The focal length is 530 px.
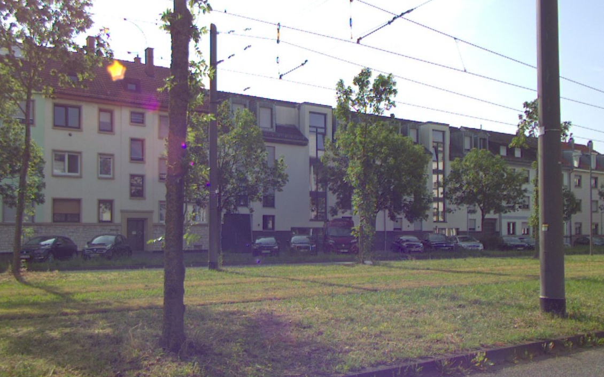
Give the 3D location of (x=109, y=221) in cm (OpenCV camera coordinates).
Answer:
(-1363, 219, 3591)

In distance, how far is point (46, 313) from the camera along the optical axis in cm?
711

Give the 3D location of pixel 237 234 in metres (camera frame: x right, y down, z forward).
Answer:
(-5.37, 3.58, 42.60)

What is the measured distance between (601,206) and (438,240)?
116ft

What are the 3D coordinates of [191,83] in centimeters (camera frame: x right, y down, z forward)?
(-116, -106, 548)

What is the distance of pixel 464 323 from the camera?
719 cm

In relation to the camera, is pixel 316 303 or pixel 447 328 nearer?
pixel 447 328

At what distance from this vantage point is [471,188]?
1963 inches

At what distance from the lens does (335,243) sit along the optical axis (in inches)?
1341

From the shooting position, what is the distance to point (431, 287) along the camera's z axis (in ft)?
36.9

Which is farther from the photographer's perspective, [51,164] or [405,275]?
[51,164]

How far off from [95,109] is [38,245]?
49.9 ft

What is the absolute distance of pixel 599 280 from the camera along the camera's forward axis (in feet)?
45.8

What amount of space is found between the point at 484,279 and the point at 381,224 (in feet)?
128

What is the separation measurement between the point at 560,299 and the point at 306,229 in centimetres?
3775

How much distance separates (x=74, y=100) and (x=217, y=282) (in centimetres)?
2802

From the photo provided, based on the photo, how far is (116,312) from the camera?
24.4 feet

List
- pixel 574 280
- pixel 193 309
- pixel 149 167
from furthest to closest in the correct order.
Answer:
1. pixel 149 167
2. pixel 574 280
3. pixel 193 309

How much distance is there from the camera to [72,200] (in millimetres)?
34530

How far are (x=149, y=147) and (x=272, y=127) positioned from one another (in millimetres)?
11659

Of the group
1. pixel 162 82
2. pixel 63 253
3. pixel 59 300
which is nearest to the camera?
pixel 162 82

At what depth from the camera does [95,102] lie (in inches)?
1414

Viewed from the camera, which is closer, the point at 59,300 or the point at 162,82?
the point at 162,82
